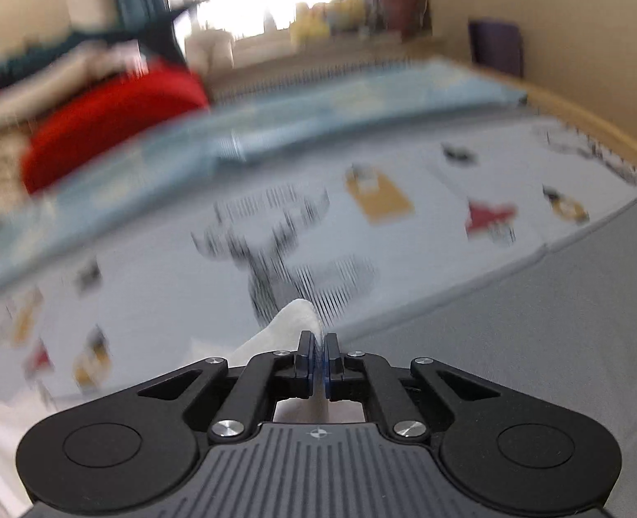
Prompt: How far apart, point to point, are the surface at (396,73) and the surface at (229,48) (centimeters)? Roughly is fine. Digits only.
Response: 72

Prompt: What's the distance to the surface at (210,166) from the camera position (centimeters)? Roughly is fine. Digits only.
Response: 53

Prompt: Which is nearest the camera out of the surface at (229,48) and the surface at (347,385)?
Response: surface at (347,385)

